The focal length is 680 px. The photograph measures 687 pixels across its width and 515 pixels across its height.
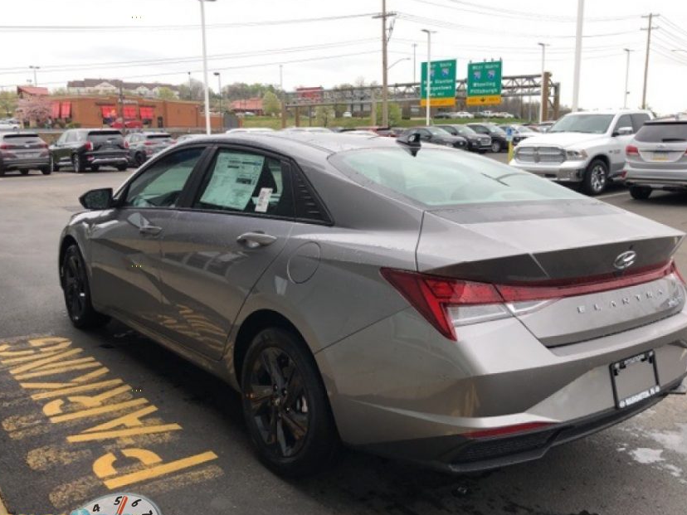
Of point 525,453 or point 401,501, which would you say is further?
point 401,501

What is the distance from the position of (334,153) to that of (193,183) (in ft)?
3.52

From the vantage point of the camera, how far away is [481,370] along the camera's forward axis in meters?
2.44

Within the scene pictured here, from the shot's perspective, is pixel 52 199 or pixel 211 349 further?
pixel 52 199

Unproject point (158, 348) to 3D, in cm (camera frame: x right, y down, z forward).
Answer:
(-141, 70, 525)

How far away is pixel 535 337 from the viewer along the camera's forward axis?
2547 mm

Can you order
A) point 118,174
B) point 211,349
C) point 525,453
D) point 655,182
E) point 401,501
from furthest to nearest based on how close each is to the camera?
1. point 118,174
2. point 655,182
3. point 211,349
4. point 401,501
5. point 525,453

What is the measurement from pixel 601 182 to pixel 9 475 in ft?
46.6

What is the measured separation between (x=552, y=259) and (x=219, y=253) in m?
1.77

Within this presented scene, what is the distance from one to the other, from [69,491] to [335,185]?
187 centimetres

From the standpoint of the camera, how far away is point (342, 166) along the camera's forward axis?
132 inches

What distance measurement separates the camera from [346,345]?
9.11 ft

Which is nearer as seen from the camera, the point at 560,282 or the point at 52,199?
the point at 560,282

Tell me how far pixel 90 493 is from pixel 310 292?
1390mm

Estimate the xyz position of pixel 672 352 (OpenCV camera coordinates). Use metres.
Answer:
(1.49, 0.43, 3.05)

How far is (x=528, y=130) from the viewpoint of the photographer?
1617 inches

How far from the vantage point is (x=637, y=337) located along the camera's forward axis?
2.85 m

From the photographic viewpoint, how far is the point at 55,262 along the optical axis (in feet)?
29.0

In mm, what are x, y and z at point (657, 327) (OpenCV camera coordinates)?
(1385, 311, 2970)

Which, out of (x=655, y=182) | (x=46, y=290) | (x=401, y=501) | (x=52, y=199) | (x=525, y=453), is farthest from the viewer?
(x=52, y=199)

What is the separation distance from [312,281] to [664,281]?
5.36 feet

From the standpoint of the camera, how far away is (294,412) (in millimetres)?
3170

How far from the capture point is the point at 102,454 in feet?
11.6
